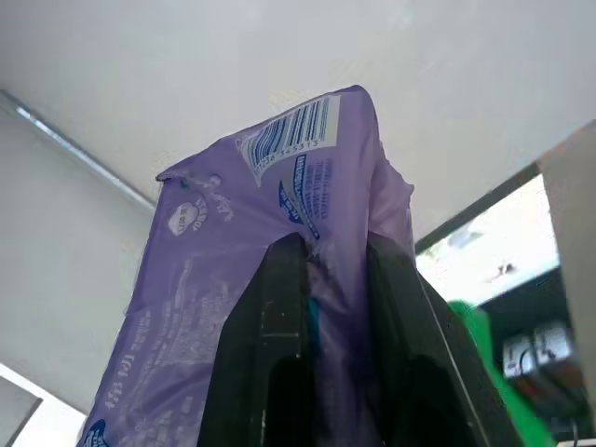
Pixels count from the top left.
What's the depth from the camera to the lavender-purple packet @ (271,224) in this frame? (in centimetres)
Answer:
10.8 centimetres
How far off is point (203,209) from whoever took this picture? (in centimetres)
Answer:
14.1 centimetres
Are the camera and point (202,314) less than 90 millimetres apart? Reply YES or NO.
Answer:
NO
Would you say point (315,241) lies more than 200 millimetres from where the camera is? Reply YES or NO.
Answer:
NO
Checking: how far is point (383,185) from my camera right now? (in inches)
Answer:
4.0 inches
